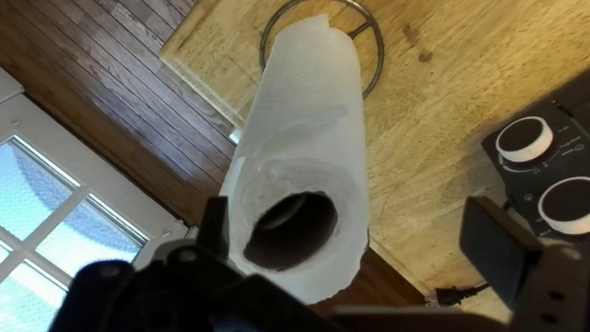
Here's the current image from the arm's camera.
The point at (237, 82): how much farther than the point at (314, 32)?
0.090 m
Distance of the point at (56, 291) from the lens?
1.251 m
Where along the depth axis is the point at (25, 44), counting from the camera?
1.469 m
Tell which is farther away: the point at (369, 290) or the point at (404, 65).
the point at (369, 290)
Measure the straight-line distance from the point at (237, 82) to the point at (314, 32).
0.123 m
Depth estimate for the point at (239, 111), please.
0.487 m
